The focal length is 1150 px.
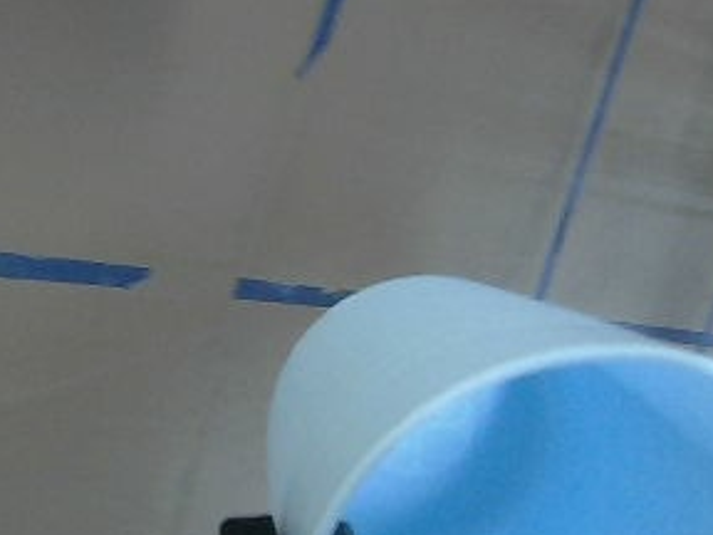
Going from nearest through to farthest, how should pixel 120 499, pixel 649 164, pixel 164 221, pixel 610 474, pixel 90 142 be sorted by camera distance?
pixel 610 474, pixel 90 142, pixel 164 221, pixel 120 499, pixel 649 164

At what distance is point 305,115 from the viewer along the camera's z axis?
521mm

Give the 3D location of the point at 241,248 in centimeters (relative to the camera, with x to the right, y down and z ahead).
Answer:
(-5.2, -0.8, 51.8)

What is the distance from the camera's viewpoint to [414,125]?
1.902 feet

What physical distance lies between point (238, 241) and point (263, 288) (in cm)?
3.1

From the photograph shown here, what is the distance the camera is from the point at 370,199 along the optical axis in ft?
1.880

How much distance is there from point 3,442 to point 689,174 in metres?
0.519

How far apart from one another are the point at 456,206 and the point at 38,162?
0.267m

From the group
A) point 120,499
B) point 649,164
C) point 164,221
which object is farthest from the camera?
point 649,164

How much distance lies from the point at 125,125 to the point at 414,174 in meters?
0.188

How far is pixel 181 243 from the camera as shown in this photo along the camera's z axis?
0.491 m

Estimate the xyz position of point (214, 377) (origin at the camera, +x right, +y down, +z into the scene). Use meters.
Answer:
(-0.066, 0.051, 0.530)

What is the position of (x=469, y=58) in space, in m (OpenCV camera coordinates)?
(0.057, -0.107, 0.595)

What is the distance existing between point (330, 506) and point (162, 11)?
33.7 cm

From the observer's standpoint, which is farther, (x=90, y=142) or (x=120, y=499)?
(x=120, y=499)

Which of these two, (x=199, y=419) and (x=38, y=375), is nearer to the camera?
(x=38, y=375)

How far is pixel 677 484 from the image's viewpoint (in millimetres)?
197

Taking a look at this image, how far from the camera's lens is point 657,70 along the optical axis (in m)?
0.732

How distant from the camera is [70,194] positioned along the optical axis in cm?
43.9

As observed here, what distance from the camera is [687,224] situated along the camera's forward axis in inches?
32.46

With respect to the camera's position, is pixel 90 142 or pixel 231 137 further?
pixel 231 137

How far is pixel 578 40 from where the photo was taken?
0.661 m

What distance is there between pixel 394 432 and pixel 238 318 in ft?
1.289
